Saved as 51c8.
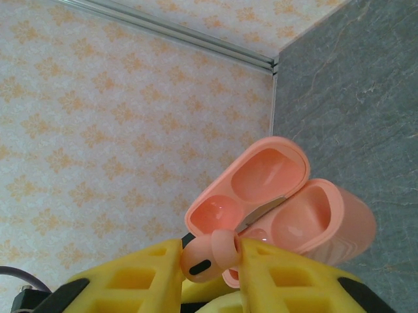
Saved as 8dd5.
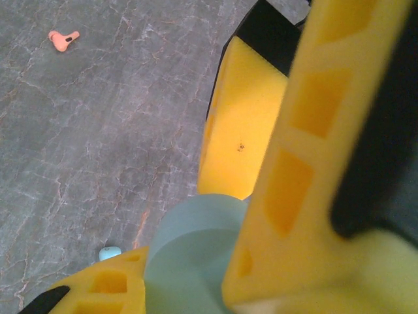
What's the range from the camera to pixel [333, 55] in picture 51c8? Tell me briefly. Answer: Its depth is about 55.9 cm.
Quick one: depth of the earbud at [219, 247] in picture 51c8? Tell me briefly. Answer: It's about 8.2 cm away.
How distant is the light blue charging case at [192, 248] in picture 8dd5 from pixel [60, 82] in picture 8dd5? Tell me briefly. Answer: approx 28.3 cm
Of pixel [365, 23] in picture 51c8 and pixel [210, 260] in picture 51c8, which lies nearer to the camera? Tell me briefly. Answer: Pixel [210, 260] in picture 51c8, I think.
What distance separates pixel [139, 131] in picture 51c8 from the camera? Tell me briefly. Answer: Approximately 67.6 cm.
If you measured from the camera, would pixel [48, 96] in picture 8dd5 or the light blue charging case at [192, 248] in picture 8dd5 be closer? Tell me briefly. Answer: The light blue charging case at [192, 248] in picture 8dd5 is nearer.
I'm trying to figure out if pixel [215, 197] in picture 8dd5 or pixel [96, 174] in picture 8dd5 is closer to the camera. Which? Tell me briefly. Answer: Pixel [215, 197] in picture 8dd5, it seems.
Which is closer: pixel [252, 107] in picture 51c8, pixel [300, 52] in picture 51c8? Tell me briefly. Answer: Pixel [300, 52] in picture 51c8 sits closer.
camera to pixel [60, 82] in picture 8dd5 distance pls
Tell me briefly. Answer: 27.8 cm from the camera.
